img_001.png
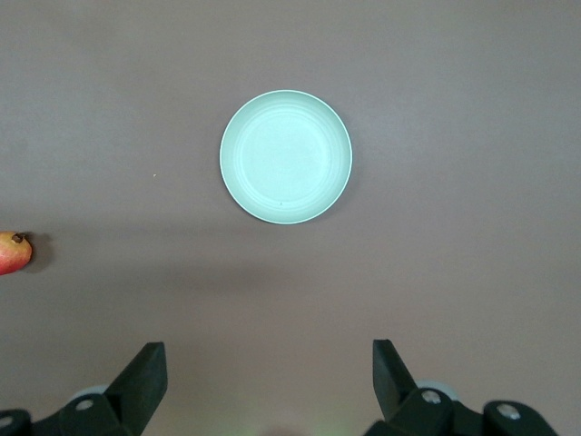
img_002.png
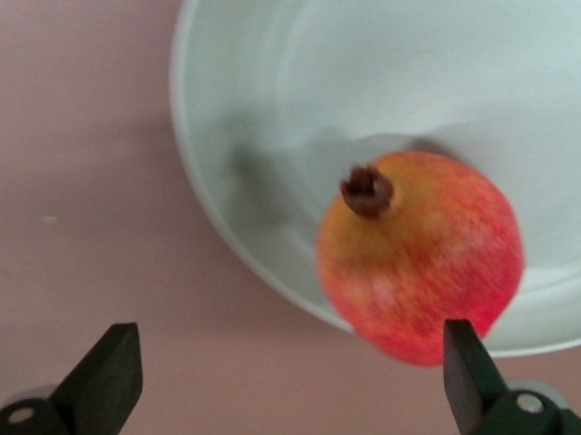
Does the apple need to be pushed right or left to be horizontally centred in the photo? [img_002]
left
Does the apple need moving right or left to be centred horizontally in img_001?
right
